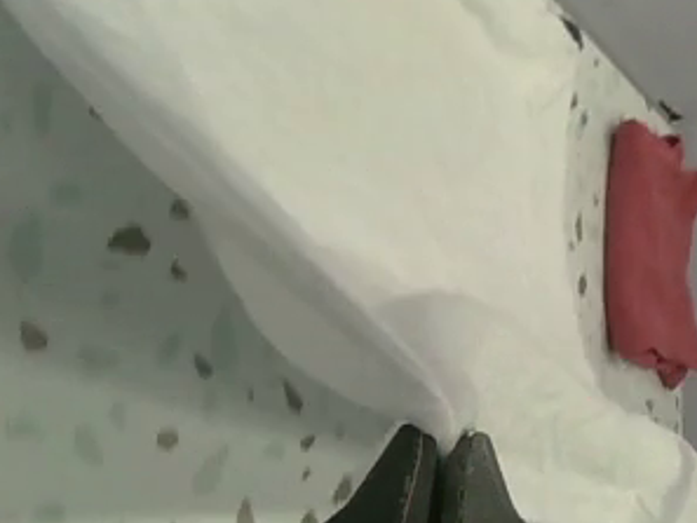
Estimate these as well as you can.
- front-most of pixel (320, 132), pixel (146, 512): Pixel (146, 512)
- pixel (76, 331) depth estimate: 12.7 inches
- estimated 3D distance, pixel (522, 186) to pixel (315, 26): 7.4 inches
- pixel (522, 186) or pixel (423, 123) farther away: Pixel (522, 186)
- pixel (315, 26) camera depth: 16.8 inches
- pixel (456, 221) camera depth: 19.4 inches
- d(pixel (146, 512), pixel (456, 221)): 9.1 inches
